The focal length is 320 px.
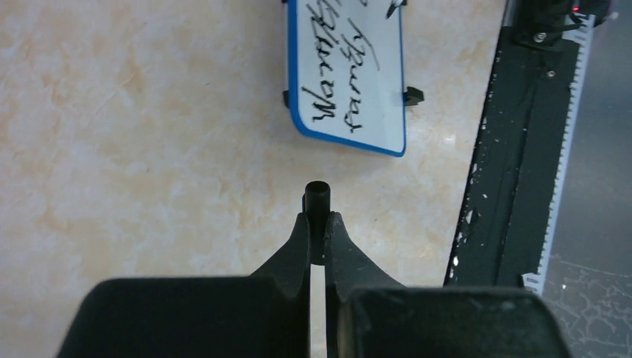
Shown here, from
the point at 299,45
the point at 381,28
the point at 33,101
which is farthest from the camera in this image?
the point at 33,101

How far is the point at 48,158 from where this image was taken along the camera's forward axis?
381mm

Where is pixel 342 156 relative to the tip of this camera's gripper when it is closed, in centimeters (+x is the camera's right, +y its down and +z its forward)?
(2.8, -4.9, 26.6)

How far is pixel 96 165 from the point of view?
0.39m

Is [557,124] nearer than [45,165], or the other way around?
[45,165]

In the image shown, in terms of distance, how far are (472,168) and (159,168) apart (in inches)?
15.90

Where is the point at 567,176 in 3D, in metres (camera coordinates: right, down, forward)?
(0.337, -0.004, 0.435)

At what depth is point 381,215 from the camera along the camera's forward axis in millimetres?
414

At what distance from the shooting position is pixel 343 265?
8.6 centimetres

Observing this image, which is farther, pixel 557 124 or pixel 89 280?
pixel 557 124

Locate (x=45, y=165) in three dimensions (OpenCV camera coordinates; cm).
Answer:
(-32.9, -1.7, 38.0)

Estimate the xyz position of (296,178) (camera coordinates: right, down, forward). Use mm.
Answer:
(-30, -1, 407)

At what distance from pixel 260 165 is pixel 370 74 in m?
0.17

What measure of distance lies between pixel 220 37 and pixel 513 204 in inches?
17.42

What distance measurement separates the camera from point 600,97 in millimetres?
449

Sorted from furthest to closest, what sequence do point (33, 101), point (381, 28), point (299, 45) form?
point (33, 101), point (381, 28), point (299, 45)

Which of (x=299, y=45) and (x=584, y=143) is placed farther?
(x=584, y=143)

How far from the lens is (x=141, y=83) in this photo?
1.305 ft

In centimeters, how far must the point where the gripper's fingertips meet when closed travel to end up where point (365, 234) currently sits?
27.2

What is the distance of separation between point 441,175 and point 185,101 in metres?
0.34

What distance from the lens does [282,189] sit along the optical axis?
404 millimetres

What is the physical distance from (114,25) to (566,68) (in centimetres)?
60.6

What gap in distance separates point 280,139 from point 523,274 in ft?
1.19

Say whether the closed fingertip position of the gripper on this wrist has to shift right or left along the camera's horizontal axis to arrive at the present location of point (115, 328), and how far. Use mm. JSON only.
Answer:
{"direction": "left", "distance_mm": 20}

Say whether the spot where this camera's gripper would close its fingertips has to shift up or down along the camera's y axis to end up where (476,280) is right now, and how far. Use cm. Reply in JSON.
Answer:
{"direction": "down", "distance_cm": 11.3}

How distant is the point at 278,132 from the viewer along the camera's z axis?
0.41 metres

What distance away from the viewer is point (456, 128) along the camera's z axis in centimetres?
43.2
